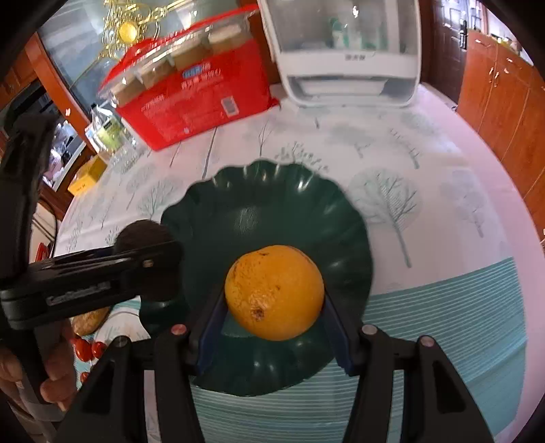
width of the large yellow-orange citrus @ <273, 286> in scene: 5 cm
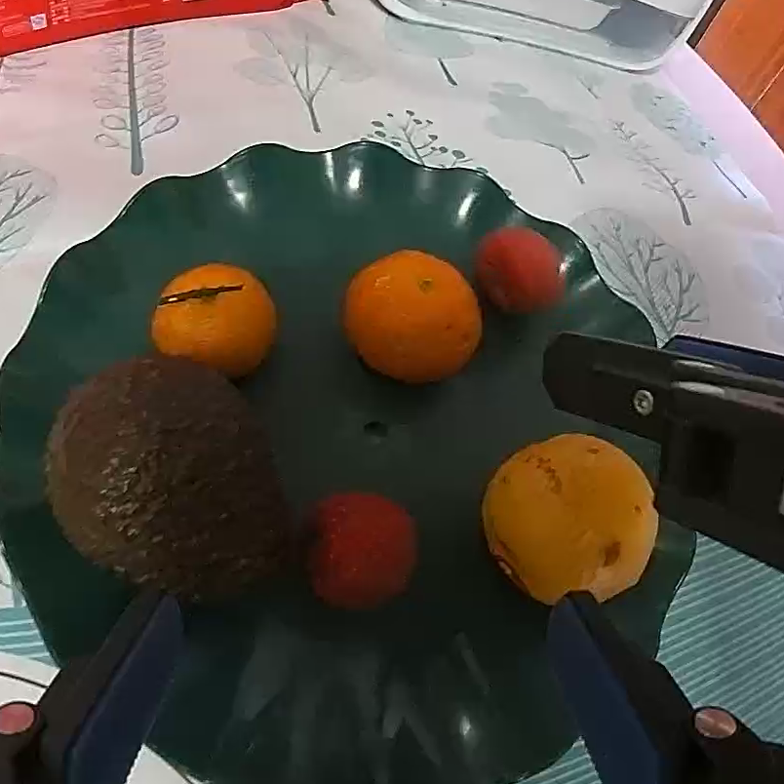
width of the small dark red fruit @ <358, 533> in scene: 3 cm
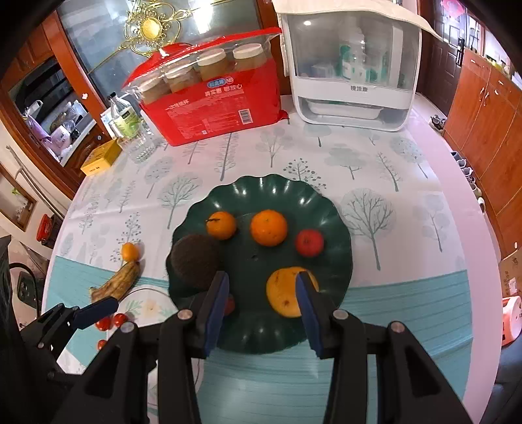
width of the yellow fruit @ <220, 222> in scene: 4 cm
